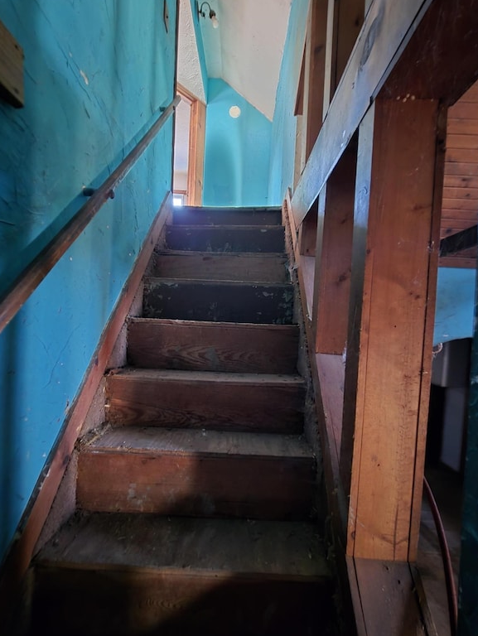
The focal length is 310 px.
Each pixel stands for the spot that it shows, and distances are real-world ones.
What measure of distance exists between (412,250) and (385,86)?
0.36m

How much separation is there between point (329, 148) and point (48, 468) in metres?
1.37

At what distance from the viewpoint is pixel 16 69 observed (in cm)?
68

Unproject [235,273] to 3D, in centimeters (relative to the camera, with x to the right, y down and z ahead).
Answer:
(-2, -25, 179)

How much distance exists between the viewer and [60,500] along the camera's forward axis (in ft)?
2.99

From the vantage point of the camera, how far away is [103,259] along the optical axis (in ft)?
3.96

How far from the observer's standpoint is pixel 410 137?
0.73 meters

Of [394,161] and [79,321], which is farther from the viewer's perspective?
[79,321]

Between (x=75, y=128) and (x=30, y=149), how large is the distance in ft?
0.88

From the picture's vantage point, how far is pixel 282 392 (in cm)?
118

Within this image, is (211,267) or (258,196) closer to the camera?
(211,267)

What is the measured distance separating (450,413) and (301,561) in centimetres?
418

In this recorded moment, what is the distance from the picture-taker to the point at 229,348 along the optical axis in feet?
4.54

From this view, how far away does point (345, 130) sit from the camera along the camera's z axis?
963 mm

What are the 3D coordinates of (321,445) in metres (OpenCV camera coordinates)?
(0.26, 0.40, 0.99)

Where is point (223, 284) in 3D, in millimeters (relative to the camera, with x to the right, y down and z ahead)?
(-82, -171, 1614)

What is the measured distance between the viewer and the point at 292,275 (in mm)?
1703

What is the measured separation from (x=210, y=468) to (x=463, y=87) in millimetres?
1163

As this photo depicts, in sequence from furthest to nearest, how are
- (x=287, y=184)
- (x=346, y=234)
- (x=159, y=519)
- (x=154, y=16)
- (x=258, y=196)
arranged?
(x=258, y=196), (x=287, y=184), (x=154, y=16), (x=346, y=234), (x=159, y=519)

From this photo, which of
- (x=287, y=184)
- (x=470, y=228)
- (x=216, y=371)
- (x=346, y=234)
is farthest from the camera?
(x=287, y=184)

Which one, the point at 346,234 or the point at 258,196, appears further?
the point at 258,196

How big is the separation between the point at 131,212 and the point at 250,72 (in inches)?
155

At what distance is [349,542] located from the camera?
2.45 feet
